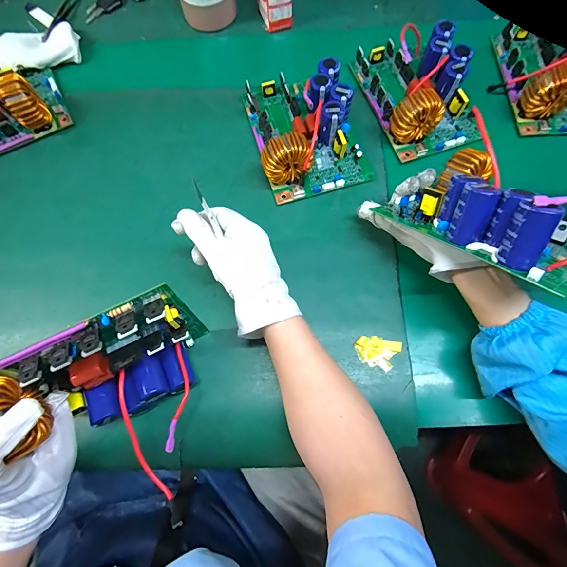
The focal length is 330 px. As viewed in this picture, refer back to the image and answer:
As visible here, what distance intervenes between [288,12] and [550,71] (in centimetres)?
38.3

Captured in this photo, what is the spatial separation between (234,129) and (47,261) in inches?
12.29

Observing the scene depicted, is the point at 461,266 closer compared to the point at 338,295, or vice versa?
the point at 461,266

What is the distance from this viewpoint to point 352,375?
378mm

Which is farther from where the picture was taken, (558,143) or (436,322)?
(558,143)

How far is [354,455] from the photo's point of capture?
11.99 inches

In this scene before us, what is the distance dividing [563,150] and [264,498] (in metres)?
0.65

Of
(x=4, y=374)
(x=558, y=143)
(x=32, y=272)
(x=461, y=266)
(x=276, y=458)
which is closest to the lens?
(x=4, y=374)

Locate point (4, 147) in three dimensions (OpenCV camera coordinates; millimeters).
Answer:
(-401, -195, 478)

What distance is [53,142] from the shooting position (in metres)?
0.48

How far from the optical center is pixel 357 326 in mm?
392

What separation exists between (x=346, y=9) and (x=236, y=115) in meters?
0.28

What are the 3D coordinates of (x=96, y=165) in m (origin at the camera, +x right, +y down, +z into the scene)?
(-0.265, -0.166, 0.471)

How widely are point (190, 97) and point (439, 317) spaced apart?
0.48 m

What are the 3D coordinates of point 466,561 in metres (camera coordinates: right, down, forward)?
(0.589, 0.893, 1.069)

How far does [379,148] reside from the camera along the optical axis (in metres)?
0.47

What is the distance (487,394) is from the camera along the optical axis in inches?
13.65

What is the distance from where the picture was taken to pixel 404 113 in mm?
428

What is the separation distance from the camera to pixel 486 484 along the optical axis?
757 mm

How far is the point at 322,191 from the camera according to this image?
17.61 inches

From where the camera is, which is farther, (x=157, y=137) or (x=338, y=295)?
(x=157, y=137)

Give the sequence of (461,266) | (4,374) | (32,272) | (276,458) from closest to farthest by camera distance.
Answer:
(4,374), (461,266), (276,458), (32,272)

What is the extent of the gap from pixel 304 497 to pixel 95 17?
2.816 feet
